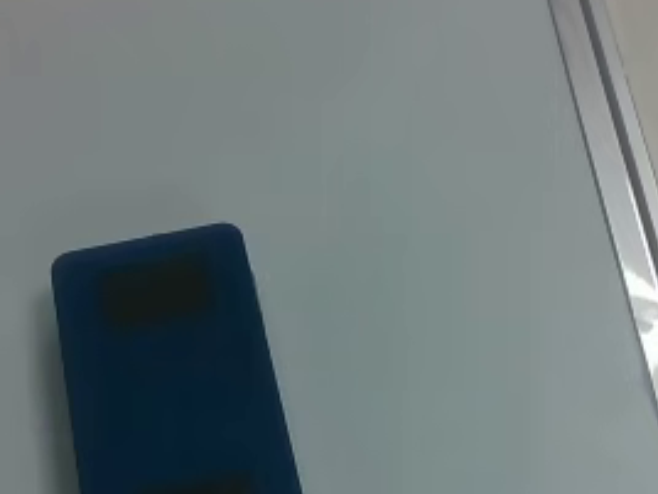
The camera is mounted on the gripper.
estimated 3D distance, the spot at [251, 33] to the eraser at [182, 431] (cm) = 18.0
farther from lens, the eraser at [182, 431] or the spot at [413, 168] = spot at [413, 168]
more remote of the spot at [251, 33] and the spot at [1, 352] = spot at [251, 33]
the spot at [565, 219] depth value (cm) = 45.3
